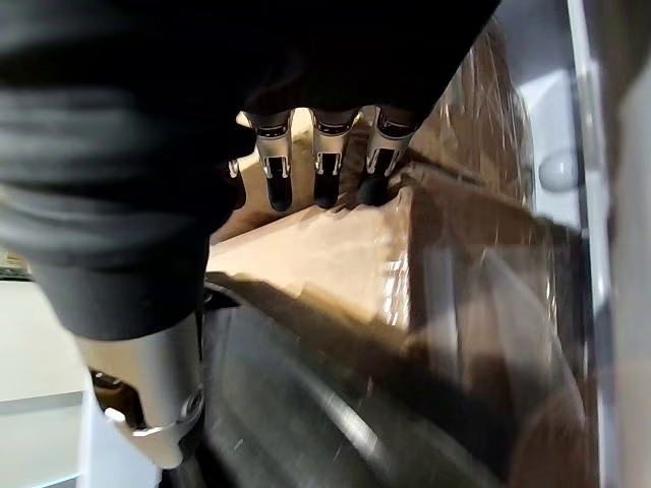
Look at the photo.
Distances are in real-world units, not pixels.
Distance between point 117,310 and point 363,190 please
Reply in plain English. 0.126 m or so.
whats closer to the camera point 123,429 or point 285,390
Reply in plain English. It looks like point 123,429 is nearer.
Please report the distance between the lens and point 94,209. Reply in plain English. 0.053 m or so.
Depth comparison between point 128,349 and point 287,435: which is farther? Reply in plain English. Probably point 287,435.
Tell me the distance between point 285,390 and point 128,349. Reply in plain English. Somewhere around 0.105 m.
